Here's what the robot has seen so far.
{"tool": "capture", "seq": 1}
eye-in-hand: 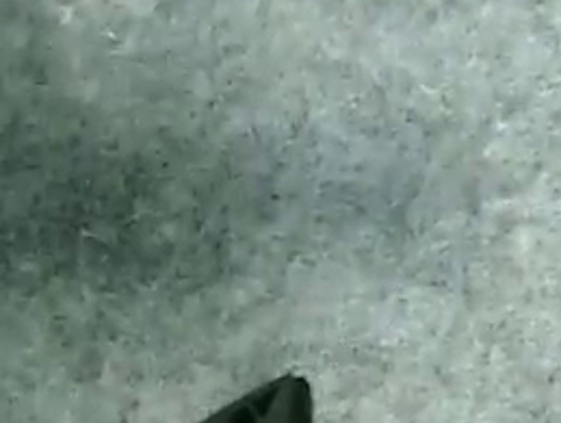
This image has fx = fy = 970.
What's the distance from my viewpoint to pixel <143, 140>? 185 mm
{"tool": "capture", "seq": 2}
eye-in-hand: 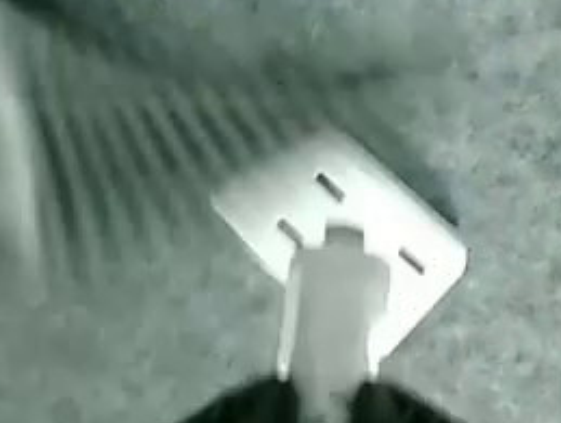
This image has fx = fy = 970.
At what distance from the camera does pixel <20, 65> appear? 217 mm
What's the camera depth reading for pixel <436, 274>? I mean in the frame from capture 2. 196 mm
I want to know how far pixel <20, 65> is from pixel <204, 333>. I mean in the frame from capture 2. 70 mm
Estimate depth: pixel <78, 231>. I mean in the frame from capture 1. 185 mm
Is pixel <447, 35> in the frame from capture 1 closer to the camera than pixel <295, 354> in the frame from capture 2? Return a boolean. false
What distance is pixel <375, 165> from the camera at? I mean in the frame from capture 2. 211 mm
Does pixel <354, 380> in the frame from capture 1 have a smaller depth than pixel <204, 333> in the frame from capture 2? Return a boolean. true
